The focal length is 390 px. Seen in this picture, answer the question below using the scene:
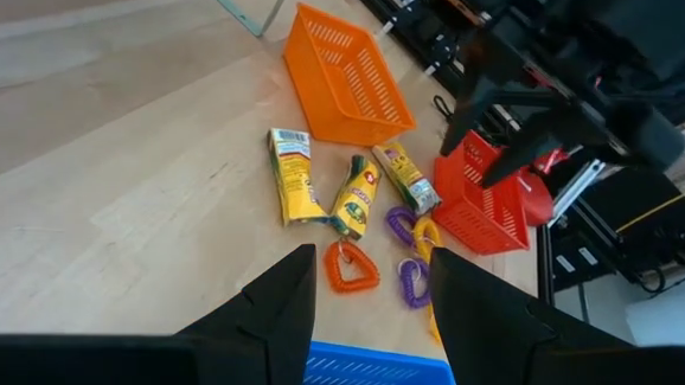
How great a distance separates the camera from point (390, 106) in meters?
0.478

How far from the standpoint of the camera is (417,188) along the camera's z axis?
43.3cm

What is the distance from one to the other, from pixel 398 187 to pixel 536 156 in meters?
0.187

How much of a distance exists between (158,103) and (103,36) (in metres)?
0.067

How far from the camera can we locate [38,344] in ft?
0.115

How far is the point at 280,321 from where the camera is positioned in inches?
2.57

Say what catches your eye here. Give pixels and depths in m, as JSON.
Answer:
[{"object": "orange basket", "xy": [349, 74], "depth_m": 0.530}]

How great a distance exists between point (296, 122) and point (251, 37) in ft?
0.382

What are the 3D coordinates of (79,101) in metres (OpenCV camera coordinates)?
(-0.173, -0.060, 0.248)

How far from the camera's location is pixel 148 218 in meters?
0.238

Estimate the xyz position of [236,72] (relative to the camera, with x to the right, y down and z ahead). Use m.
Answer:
(-0.104, -0.117, 0.374)

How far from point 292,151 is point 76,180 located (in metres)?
0.163

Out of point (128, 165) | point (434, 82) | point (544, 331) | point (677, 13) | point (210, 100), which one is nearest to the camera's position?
point (544, 331)

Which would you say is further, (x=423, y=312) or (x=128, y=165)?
(x=423, y=312)

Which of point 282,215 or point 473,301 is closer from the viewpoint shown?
point 473,301

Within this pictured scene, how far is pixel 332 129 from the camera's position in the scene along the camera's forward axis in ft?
1.316

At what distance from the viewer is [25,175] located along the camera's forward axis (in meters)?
0.204

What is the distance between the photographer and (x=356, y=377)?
24.5cm
